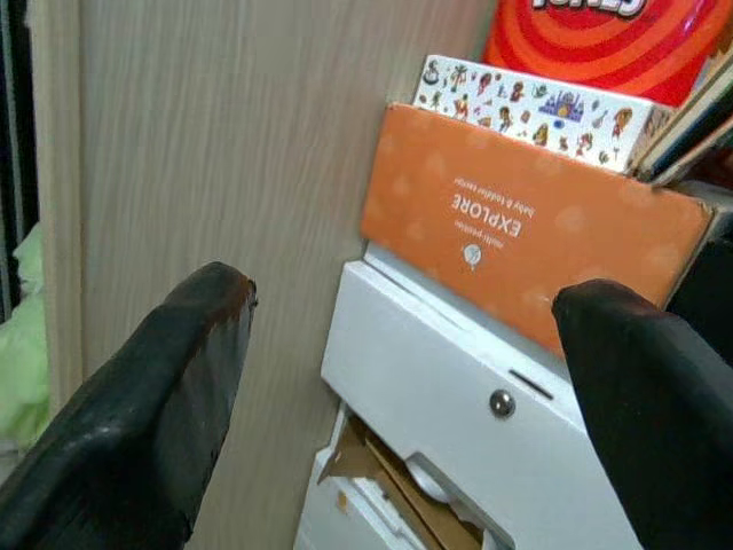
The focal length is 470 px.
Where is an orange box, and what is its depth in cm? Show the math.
Location: (510, 222)
Edge pixels: (369, 190), (672, 291)
Apparent size = sqrt((672 - 369)^2 + (291 - 190)^2) = 319 px
Actual size: about 24.5 cm
Depth = focal length * actual size / apparent size = 470 * 24.5 / 319 = 36.1 cm
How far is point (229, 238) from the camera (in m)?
0.353
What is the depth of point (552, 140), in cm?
32.8
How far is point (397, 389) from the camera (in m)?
0.421
